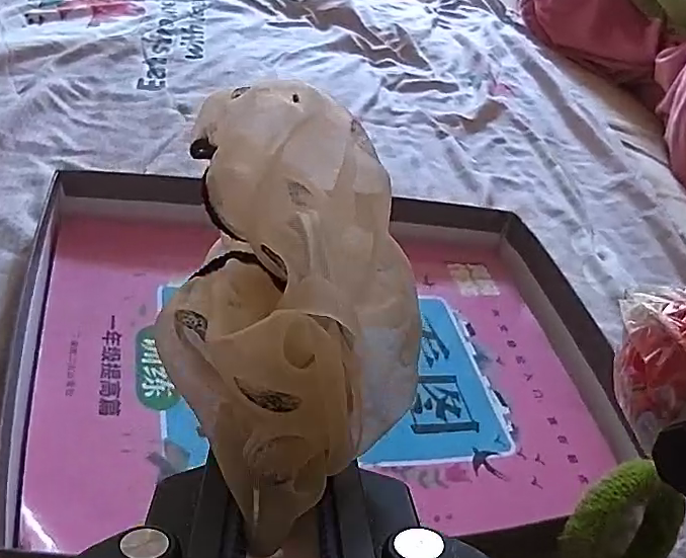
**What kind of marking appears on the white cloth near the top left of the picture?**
Printed English lettering

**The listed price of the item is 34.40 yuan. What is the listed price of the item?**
The listed price of the item is 34.40 yuan.

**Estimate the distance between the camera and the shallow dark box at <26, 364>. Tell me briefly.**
9.6 inches.

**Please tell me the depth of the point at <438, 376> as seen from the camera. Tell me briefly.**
Roughly 12.7 inches.

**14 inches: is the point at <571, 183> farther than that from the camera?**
yes

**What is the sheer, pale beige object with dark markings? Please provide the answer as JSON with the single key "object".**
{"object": "a bunched piece of thin fabric"}

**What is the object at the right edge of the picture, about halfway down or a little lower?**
It is a clear plastic bag or wrapper with red contents.

